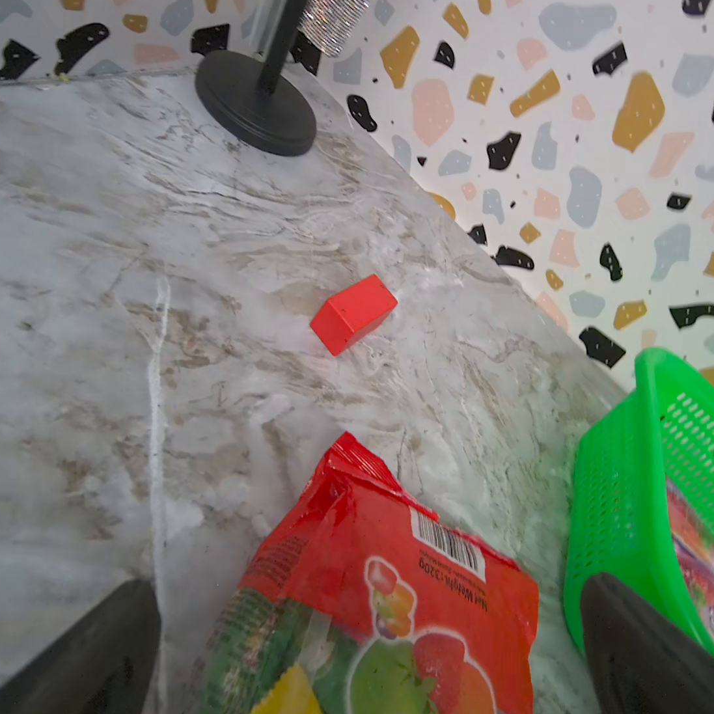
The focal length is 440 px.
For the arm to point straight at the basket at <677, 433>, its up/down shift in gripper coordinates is 0.146 m down.
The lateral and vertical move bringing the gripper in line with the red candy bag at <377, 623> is 0.004 m right and 0.073 m down.
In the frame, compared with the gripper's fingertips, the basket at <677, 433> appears higher.
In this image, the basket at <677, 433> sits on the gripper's right.
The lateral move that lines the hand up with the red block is 0.008 m left.
